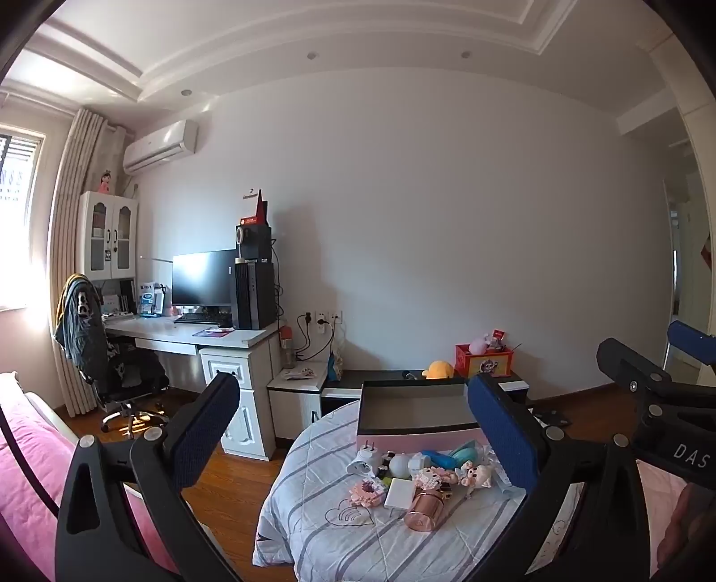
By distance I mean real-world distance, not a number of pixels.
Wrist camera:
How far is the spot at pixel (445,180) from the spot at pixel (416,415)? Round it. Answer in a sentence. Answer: From the spot at pixel (445,180) to the spot at pixel (416,415) it is 150 centimeters.
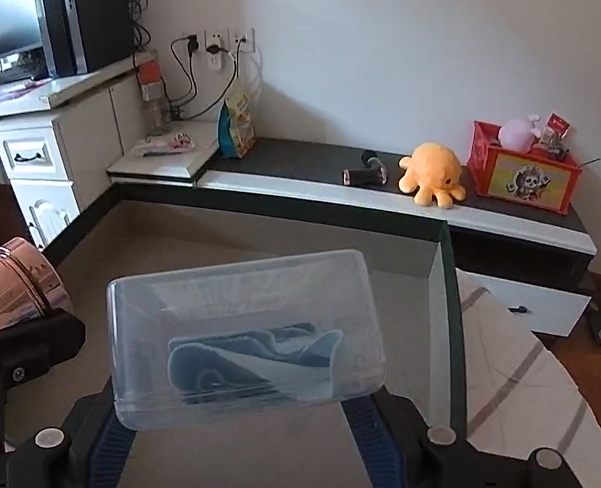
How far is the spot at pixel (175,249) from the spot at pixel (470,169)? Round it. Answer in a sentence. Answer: From the spot at pixel (175,249) to the spot at pixel (470,169) it is 110 centimeters.
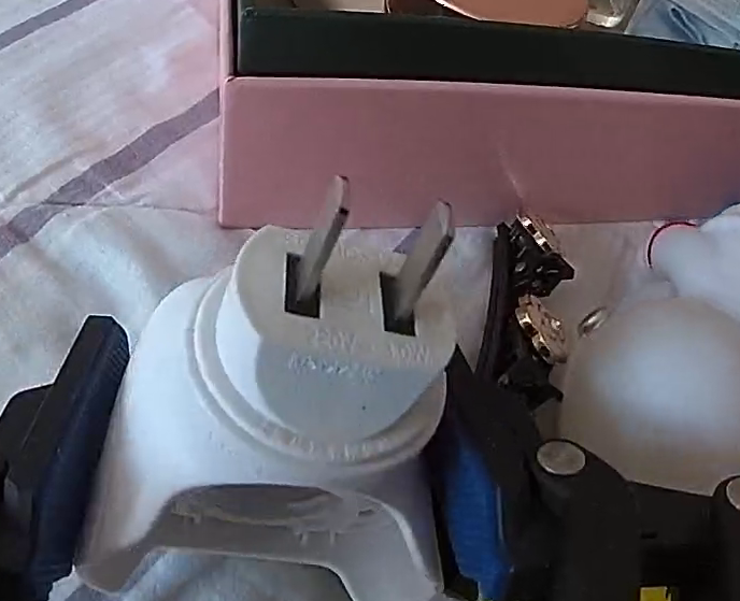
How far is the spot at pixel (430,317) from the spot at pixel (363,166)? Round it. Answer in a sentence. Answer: From the spot at pixel (430,317) to the spot at pixel (363,166) it is 6 centimeters.
